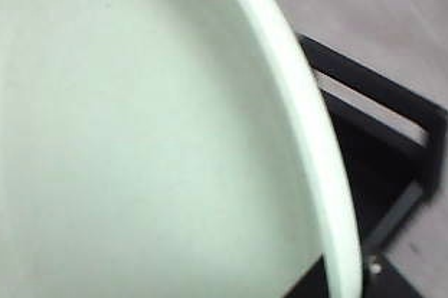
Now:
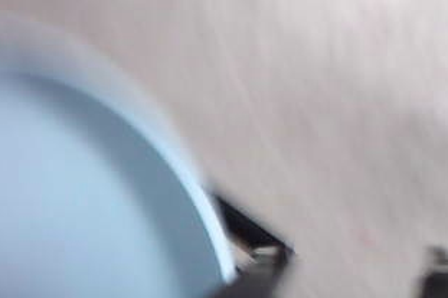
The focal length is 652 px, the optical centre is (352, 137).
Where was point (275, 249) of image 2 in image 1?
[436, 117]
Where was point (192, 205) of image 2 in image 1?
moved
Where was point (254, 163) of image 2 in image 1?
[413, 44]
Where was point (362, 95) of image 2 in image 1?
out of view
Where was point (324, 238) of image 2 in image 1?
out of view
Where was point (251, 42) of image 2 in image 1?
out of view
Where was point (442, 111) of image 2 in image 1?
out of view
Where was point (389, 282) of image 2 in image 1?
out of view
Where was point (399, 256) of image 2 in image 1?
out of view
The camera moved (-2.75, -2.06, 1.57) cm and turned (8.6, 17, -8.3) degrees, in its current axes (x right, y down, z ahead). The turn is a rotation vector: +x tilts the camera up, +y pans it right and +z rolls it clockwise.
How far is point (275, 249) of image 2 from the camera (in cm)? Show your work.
Match in image 1: (436, 117)
Lens distortion: small
With the camera's turn undone = (436, 117) rotated by (-8.6, -17, 8.3) degrees = (236, 214)
Disparity in x = 236 - 275 = -39 px
Pixels from centre = 236 - 352 = -116 px
Depth = (focal length × move right - pixels from centre × move ahead) / disparity = (652 × (-2.75) - (-116) × 1.57) / (-39) = (-1793 - (-182.12)) / (-39) = -1610.88 / (-39) = 41.3 cm
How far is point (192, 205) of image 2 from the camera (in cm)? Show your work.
Match in image 1: it moved, so can't triangulate
Depth ≈ 29.0 cm
